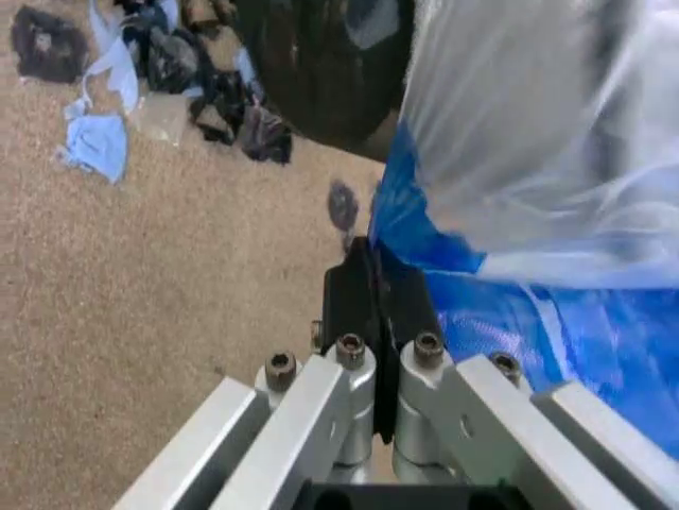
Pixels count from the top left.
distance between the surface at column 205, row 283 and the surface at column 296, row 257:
13.5 centimetres.
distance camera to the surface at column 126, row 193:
37.2 centimetres.
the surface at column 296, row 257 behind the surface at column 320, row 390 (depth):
42.7 centimetres.
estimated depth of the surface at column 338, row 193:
57.0 centimetres.
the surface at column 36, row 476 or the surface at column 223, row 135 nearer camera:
The surface at column 36, row 476.
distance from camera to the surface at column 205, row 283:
41.4 centimetres.
